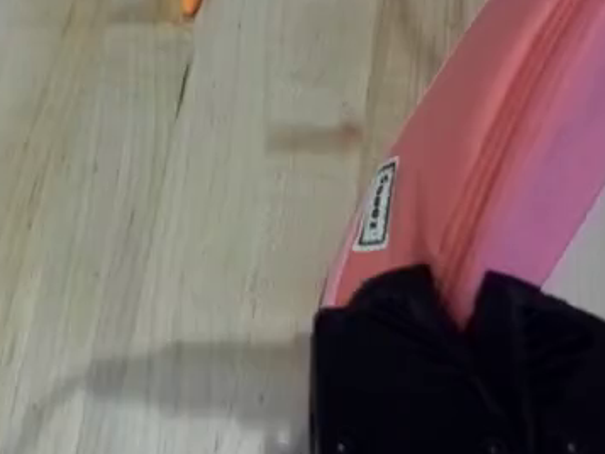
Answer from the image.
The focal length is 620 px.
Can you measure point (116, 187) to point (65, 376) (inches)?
3.5 inches
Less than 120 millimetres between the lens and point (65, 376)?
No
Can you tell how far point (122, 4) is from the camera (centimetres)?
31.9 centimetres
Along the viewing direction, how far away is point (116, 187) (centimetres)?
28.9 centimetres
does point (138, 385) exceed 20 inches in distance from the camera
No
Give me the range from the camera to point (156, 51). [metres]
0.310 metres
